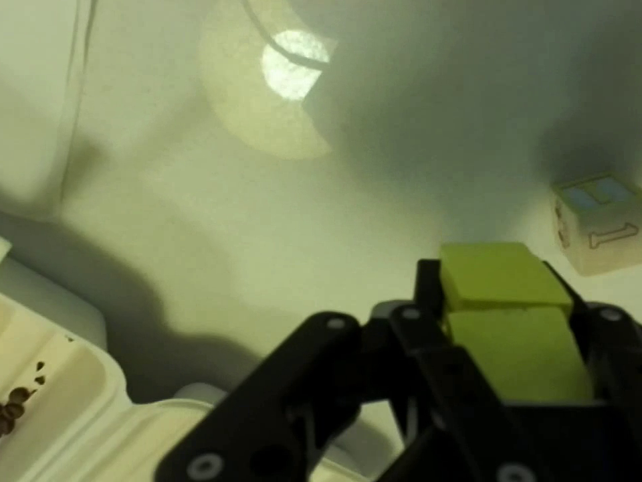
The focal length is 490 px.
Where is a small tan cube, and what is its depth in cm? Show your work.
Position in the image: (602, 227)
Endpoints: (594, 176), (615, 270)
Span in pixels = sqrt((615 - 594)^2 + (270 - 176)^2) = 96 px
Physical span ≈ 4.0 cm
Distance from the camera = focal length * physical span / span in pixels = 490 * 4.0 / 96 = 20.4 cm
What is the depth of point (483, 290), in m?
0.133
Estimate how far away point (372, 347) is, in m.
0.120
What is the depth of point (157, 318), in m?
0.236
